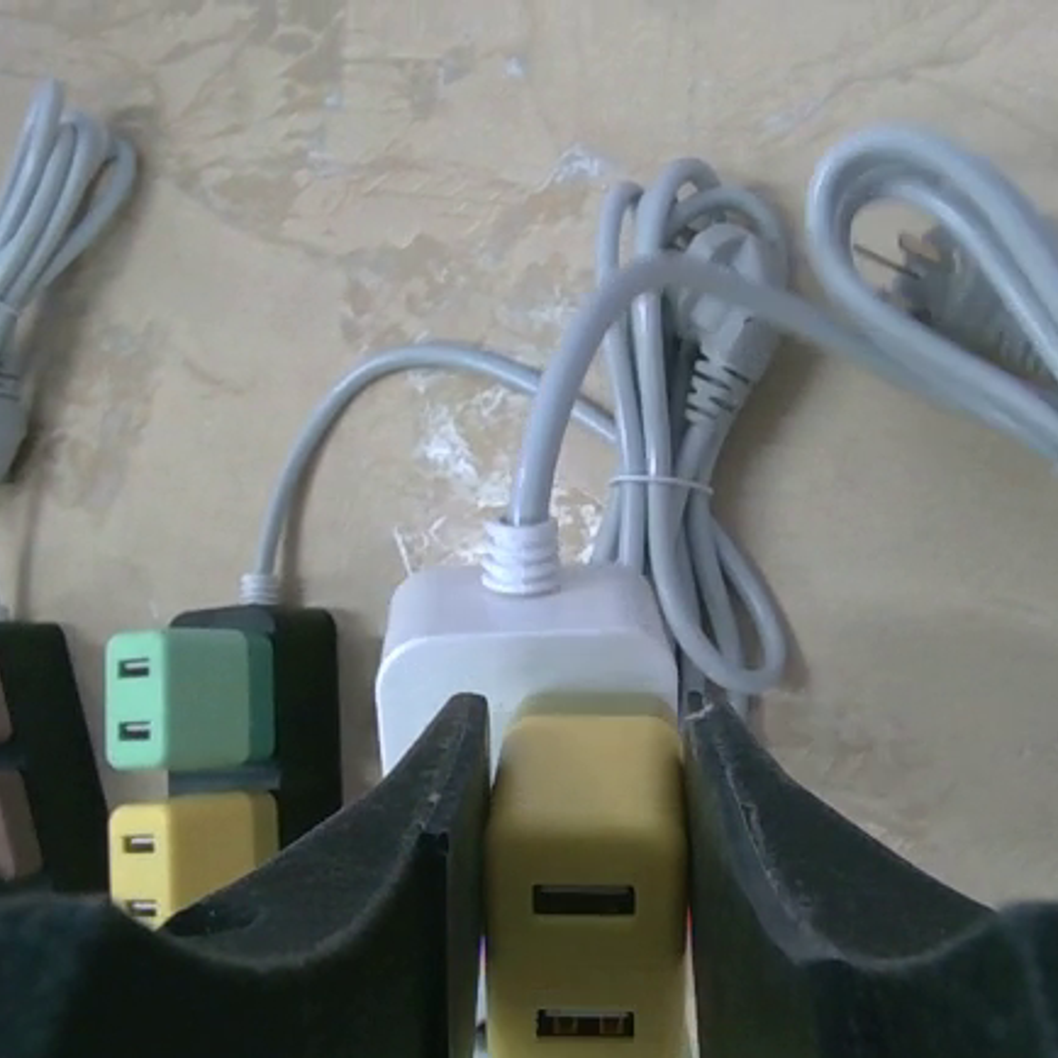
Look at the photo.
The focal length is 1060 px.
If this image were projected onto a thin translucent screen, which side of the yellow adapter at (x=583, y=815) would the green plug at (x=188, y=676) seem to be on, right or left, to someone standing behind the screen?
Answer: right
Considering only the green plug and the yellow adapter, is the green plug in the background or the foreground?
Answer: the background
Which way would you flick the green plug, right or left from the camera's view, to widen its gap to the yellow adapter?
Answer: left
If the gripper always grabs whichever remaining object is closest to the camera, would it grab the yellow adapter earlier than the green plug?
Answer: yes
